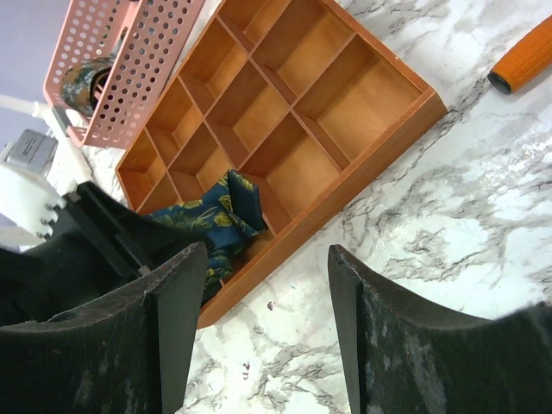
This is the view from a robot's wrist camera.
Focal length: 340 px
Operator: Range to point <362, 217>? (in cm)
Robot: Around 31.3 cm.
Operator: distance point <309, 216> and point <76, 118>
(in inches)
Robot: Around 24.1 in.
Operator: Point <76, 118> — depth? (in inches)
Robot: Around 26.7 in.
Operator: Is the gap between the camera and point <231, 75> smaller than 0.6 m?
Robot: Yep.
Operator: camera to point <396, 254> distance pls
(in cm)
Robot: Around 29.4 cm.
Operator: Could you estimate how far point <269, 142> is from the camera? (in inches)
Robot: Around 13.2 in.
